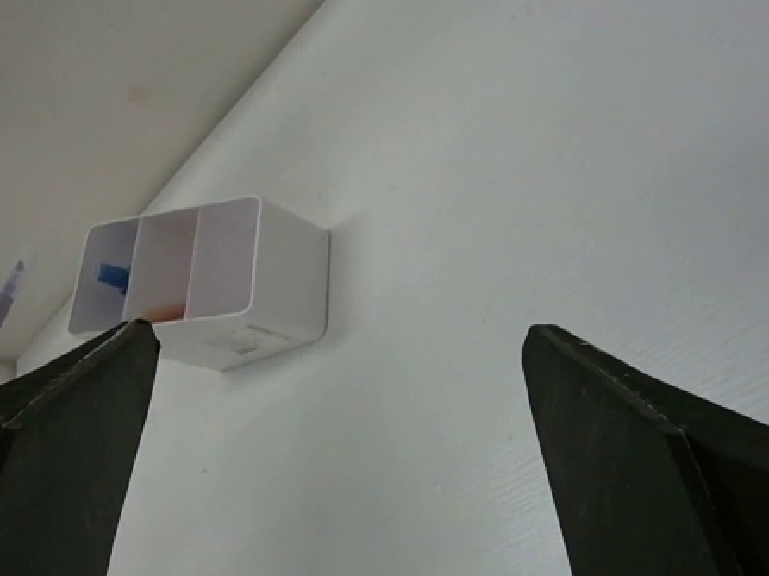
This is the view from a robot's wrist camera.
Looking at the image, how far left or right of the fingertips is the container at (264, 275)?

left 5.1 cm

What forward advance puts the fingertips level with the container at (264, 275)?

21.2 cm

